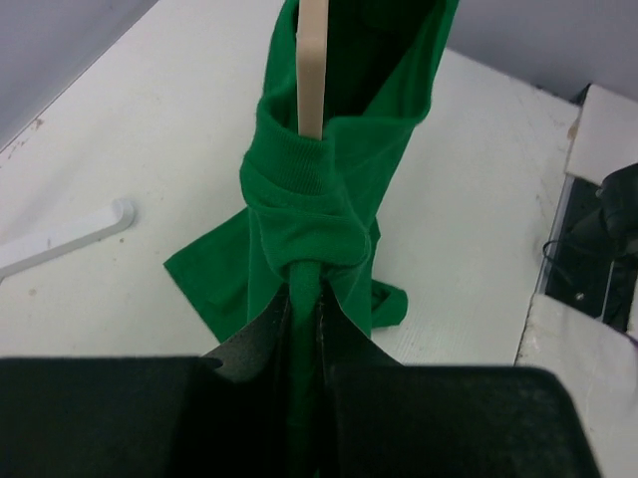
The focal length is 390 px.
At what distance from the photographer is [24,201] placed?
47.8 cm

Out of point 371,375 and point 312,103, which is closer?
point 371,375

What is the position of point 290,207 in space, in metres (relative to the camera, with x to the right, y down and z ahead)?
(-0.011, -0.011, 0.123)

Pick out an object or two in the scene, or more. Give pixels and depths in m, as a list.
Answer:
- bunched t-shirt (309, 229): 0.122 m

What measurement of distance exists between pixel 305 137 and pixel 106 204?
462mm

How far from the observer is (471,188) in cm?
55.0

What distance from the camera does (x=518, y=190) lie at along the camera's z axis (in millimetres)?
557

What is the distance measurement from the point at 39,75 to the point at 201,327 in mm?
432

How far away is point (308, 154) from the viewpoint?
11.5 centimetres

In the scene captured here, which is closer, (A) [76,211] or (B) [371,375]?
(B) [371,375]

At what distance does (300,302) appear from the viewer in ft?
0.376

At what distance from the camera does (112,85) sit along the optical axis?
556 millimetres

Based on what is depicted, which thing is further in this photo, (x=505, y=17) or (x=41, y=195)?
(x=505, y=17)

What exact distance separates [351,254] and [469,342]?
0.396 metres

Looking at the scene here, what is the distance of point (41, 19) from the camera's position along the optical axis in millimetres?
513

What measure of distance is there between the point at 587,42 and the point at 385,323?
54.0cm

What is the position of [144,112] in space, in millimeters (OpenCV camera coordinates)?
(-256, -184, 544)

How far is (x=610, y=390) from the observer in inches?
17.93
